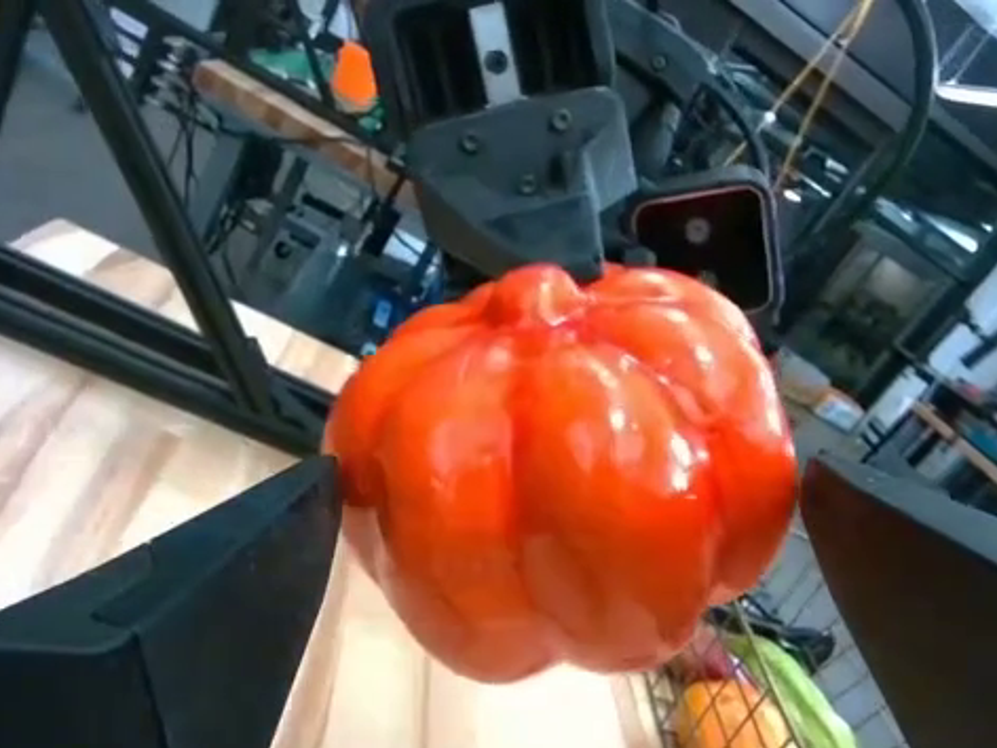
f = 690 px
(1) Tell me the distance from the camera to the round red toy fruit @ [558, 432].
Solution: Looks like 9.1 cm.
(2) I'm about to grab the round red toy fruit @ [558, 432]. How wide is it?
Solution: I'd put it at 6.8 cm.
